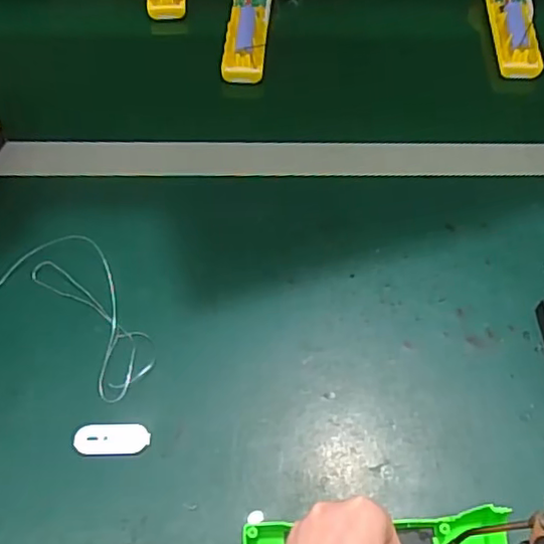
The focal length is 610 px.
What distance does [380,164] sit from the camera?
0.549m

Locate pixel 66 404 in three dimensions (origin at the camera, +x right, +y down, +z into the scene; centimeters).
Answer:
(-14.6, 9.4, 43.6)

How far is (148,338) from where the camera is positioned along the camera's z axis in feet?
1.533

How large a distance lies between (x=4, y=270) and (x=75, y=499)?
20.3cm

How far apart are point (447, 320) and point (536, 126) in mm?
717

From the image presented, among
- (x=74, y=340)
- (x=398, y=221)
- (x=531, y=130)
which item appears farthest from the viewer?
(x=531, y=130)

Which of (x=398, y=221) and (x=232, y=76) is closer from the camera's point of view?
(x=398, y=221)

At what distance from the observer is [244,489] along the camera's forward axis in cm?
40.5

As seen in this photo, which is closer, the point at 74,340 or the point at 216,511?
the point at 216,511

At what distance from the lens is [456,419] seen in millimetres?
430

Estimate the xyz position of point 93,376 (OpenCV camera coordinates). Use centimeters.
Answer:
(-13.1, 7.7, 44.9)

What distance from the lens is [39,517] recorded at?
398 millimetres

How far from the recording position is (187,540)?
1.273 feet

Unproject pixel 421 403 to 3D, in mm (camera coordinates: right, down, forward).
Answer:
(108, 95, 436)

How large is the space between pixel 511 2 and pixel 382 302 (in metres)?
0.413

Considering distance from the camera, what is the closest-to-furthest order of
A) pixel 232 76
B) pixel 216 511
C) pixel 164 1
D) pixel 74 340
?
pixel 216 511
pixel 74 340
pixel 232 76
pixel 164 1

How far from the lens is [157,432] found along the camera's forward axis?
1.403 feet

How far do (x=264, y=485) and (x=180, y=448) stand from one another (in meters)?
0.064

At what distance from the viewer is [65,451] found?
1.368 ft

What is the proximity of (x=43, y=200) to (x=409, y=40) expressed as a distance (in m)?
0.469

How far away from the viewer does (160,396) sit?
1.452 feet

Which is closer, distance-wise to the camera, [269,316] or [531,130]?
[269,316]

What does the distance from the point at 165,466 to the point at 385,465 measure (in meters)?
0.149
